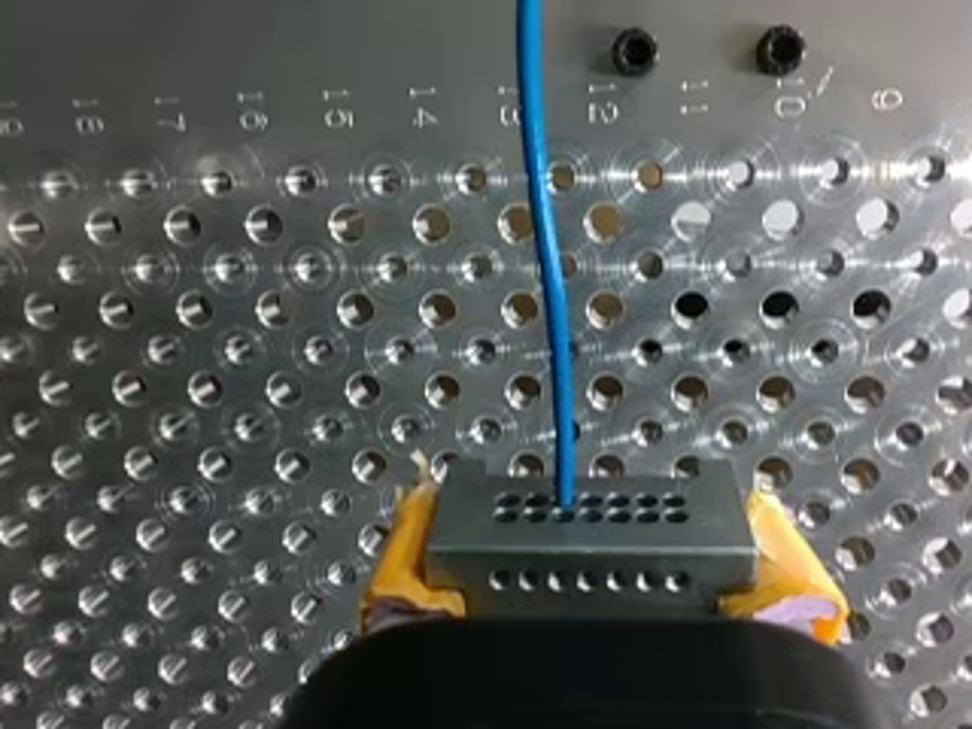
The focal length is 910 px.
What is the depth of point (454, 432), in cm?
22.6
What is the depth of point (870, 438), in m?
0.216
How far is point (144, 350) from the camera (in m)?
0.228
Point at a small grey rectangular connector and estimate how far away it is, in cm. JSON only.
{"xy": [642, 554], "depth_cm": 11.2}
